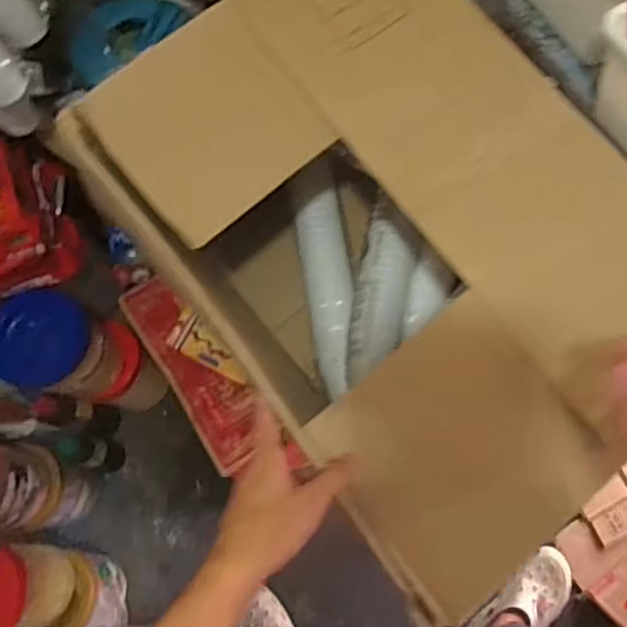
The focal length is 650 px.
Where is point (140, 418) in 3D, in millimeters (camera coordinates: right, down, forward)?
(-368, 225, 1535)

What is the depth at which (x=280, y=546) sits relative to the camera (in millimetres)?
492

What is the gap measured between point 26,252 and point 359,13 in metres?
0.67

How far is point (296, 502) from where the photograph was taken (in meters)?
0.51

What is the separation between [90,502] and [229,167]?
106.0cm

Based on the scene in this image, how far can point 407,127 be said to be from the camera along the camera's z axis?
654 mm

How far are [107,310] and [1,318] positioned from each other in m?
0.18

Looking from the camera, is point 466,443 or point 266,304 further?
point 266,304

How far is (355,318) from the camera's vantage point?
36.10 inches

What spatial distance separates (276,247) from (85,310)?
1.294 feet

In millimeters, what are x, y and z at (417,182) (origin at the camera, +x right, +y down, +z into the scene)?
(106, -133, 636)

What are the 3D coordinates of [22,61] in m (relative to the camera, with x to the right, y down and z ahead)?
(-0.323, -0.288, 0.773)

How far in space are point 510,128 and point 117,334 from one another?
0.93 meters

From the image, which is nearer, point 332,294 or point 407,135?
point 407,135

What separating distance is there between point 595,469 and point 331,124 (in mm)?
418

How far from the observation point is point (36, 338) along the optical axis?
1.22 meters

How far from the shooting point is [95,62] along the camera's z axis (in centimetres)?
92.0

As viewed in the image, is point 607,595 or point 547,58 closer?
point 547,58

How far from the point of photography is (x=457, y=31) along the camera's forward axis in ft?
2.16

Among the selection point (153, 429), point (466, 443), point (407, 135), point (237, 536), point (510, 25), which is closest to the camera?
point (237, 536)

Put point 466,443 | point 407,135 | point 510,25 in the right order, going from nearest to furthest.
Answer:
1. point 466,443
2. point 407,135
3. point 510,25

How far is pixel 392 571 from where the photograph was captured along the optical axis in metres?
0.56

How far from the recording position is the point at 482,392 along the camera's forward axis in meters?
0.57
